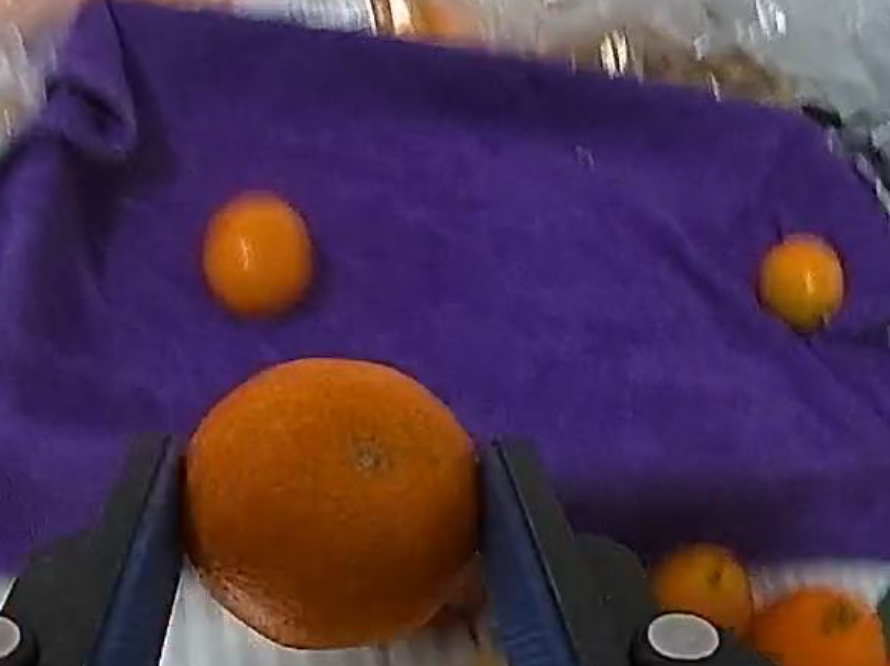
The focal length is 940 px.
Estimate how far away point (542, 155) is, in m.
0.379
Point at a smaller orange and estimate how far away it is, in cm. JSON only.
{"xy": [256, 247], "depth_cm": 26.4}
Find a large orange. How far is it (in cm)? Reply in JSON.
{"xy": [332, 487], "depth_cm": 10.7}
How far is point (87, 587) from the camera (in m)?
0.082
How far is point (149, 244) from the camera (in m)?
0.288
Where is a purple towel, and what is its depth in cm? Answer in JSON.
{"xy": [543, 241], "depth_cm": 33.7}
